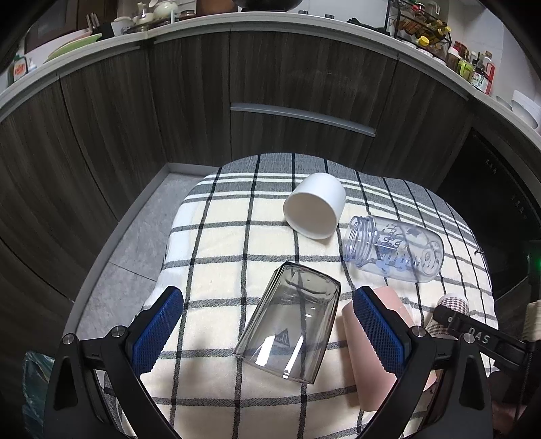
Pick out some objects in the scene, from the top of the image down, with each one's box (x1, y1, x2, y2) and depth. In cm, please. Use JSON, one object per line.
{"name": "white cup", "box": [283, 173, 346, 239], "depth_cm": 23.2}
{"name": "clear plastic jar", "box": [343, 215, 444, 283], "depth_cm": 19.4}
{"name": "transparent gray cup", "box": [234, 262, 340, 384], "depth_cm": 14.3}
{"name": "pink cup", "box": [342, 286, 436, 411], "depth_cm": 11.6}

